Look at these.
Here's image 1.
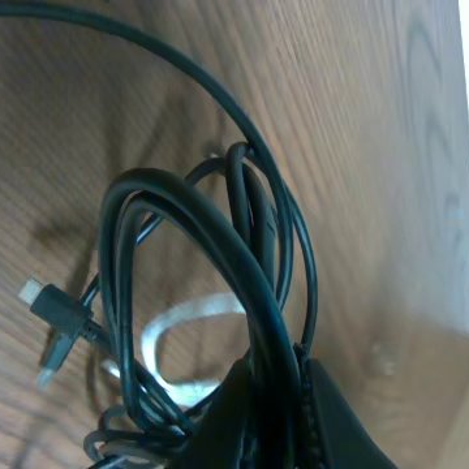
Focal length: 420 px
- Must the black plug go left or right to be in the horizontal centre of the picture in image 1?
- right
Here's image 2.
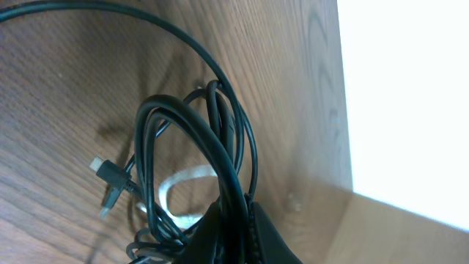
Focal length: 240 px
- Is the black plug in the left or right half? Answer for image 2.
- left
